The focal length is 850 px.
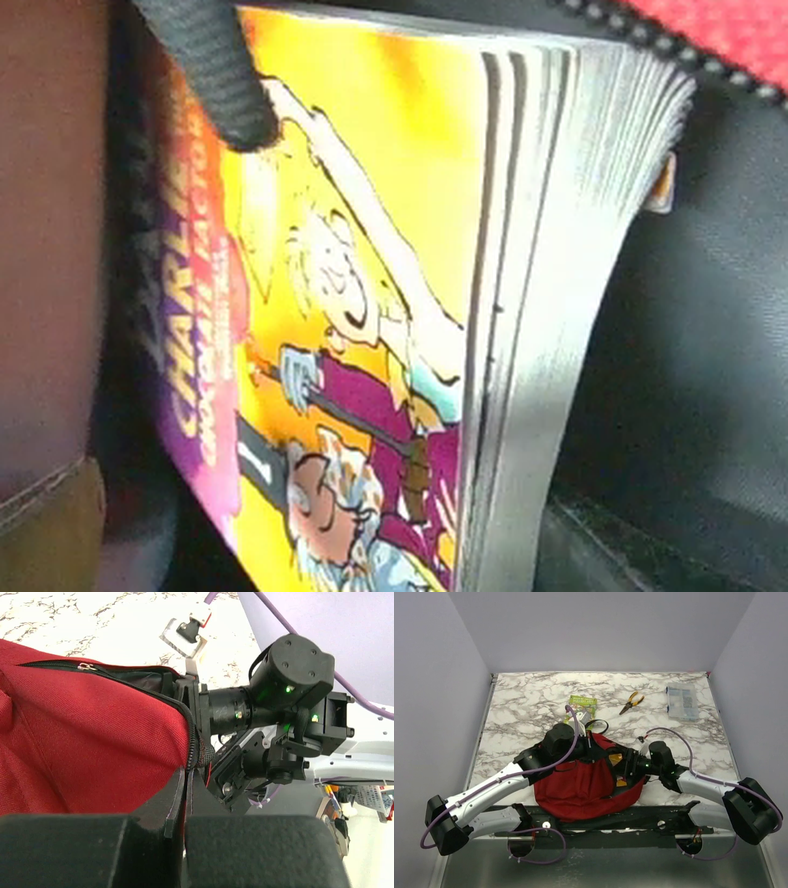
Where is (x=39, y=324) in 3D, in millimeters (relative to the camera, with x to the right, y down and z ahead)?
(-70, 6, 163)

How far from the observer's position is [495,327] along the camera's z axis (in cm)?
10.8

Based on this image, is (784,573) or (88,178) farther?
(88,178)

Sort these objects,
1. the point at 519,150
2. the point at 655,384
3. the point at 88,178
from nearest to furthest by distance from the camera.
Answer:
the point at 519,150 → the point at 655,384 → the point at 88,178

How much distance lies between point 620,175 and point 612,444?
0.050m

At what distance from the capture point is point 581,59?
10.0 centimetres

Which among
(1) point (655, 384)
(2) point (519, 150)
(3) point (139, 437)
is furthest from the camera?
(3) point (139, 437)

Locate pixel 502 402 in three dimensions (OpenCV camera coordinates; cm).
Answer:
(1.4, 1.4, 11.1)

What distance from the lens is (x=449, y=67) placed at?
10.1 centimetres

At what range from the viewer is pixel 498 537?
11.5cm

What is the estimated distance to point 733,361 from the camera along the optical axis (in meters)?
0.121

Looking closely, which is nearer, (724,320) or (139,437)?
(724,320)

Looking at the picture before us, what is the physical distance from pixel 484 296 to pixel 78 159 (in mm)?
93

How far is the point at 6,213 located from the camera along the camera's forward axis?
0.500 ft

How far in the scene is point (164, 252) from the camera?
0.172 meters

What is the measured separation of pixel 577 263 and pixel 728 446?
3.8 cm

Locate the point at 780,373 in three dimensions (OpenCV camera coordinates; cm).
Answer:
(5.1, 1.0, 11.6)

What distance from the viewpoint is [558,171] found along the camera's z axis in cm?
10.4

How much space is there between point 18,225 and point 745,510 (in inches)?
5.21

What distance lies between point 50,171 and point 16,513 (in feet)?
0.232

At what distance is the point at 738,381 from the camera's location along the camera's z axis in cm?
12.0
